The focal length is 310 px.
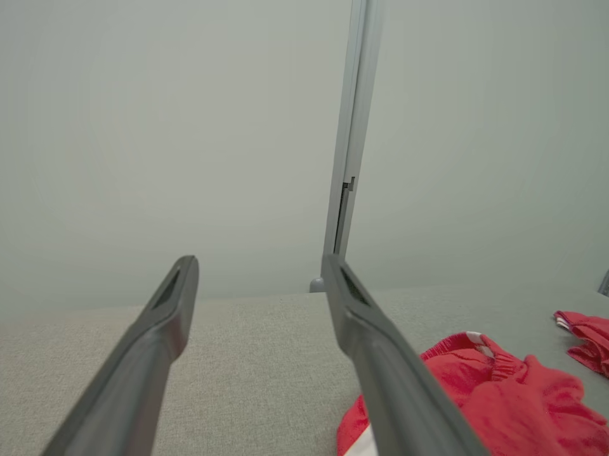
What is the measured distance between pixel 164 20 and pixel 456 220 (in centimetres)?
81.6

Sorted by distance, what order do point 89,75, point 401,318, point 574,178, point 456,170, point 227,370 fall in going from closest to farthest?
1. point 227,370
2. point 401,318
3. point 89,75
4. point 456,170
5. point 574,178

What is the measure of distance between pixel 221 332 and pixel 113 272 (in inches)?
16.04

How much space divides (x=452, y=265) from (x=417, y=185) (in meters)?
0.280

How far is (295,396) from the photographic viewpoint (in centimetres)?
31.0

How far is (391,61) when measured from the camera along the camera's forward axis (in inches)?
26.59

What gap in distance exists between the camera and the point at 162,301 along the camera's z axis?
8.1cm

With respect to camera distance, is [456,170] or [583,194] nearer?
[456,170]

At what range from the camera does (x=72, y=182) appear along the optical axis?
565 mm

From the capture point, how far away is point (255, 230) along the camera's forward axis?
28.23 inches

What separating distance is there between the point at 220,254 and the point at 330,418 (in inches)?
19.20

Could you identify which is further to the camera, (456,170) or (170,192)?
(456,170)

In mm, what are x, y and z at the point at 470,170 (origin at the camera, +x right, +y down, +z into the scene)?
(412, -145, 824)

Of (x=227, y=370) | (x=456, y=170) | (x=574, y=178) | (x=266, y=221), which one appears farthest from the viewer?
(x=574, y=178)

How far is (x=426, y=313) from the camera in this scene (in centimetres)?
47.7

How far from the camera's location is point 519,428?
0.208 m

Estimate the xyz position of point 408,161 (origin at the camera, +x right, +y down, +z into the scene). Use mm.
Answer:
(245, -157, 773)

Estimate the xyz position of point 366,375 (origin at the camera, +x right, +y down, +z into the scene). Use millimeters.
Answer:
(14, 33, 73)

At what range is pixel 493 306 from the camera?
0.519 m

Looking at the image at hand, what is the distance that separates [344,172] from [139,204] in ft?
1.502

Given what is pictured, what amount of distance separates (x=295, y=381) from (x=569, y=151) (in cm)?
96.6

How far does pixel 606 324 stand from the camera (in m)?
0.466
